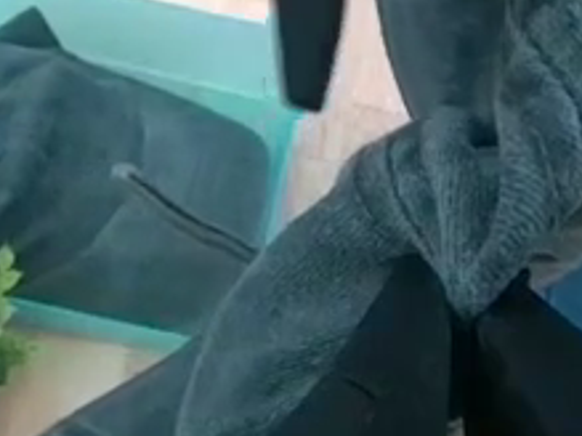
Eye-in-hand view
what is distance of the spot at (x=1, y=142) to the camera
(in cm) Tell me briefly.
About 43.1 cm from the camera.
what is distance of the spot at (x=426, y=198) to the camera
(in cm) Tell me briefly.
About 10.5 cm from the camera.
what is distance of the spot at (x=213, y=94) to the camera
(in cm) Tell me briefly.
About 52.2 cm from the camera.
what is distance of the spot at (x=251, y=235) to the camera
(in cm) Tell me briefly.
About 45.4 cm from the camera.
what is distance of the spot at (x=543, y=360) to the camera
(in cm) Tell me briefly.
About 7.6 cm from the camera.
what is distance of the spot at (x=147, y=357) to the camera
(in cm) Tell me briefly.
About 47.6 cm from the camera.
